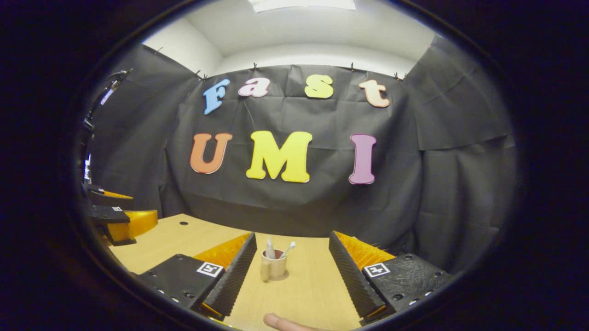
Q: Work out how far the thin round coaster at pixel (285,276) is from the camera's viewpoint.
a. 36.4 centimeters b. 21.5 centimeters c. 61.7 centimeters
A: a
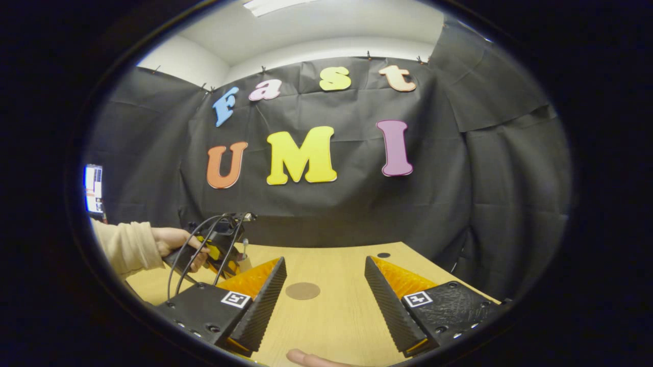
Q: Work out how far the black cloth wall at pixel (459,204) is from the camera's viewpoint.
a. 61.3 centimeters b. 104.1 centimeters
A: a
